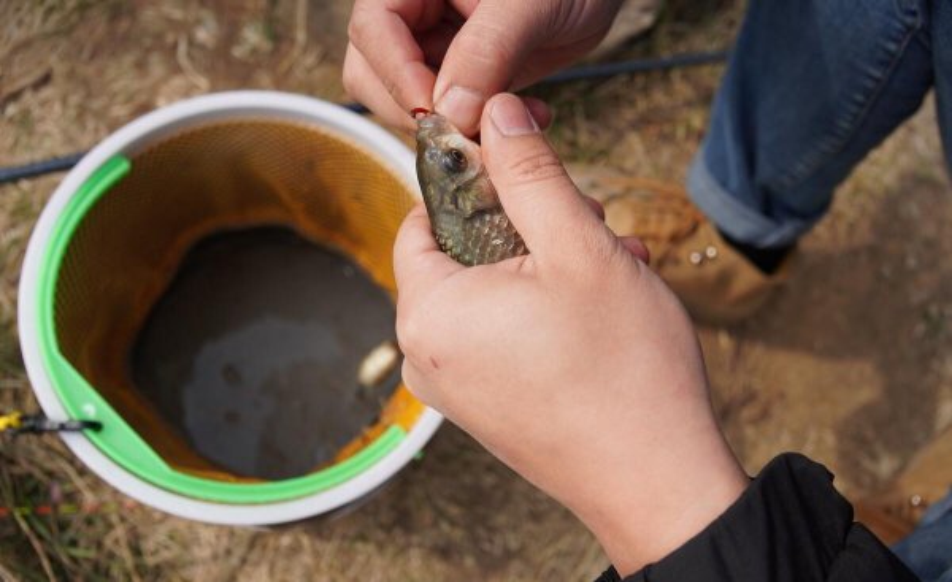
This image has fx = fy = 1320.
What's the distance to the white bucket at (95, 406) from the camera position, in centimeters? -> 93.1 cm
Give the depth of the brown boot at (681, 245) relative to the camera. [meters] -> 1.210 m
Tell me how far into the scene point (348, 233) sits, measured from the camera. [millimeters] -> 1182 mm
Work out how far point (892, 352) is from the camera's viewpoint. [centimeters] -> 132.9 cm
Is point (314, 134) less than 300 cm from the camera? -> yep
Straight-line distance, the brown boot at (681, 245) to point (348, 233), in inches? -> 11.9 in
